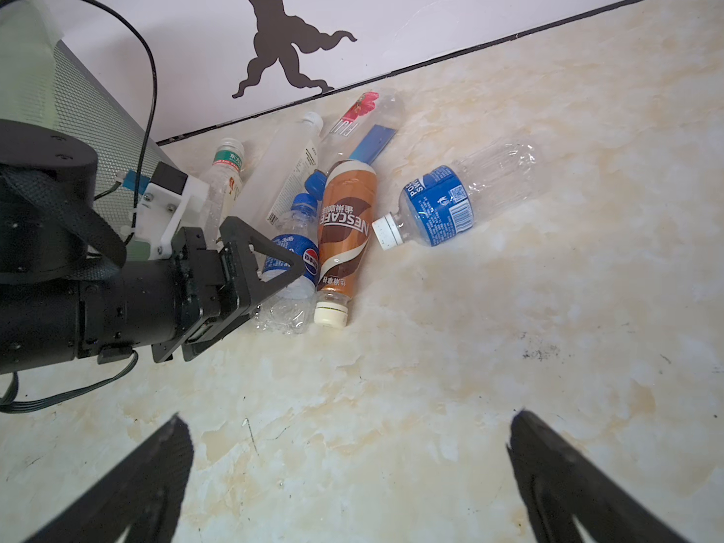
> What is the lateral distance, with direction, from the gripper tips to the plastic bottle seen at (472,189)? Use cm. Format: JSON Positive means left.
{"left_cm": -11.3}
> In the direction the gripper is pointing, how far off is the plastic bottle seen at (472,189)? Use cm. Format: JSON
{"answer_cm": 21.9}
> In which direction and by how much should the end effector translate sideways to align with the white cap seen at (386,232)? Use cm. Format: JSON Count left as positive.
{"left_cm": -4.0}
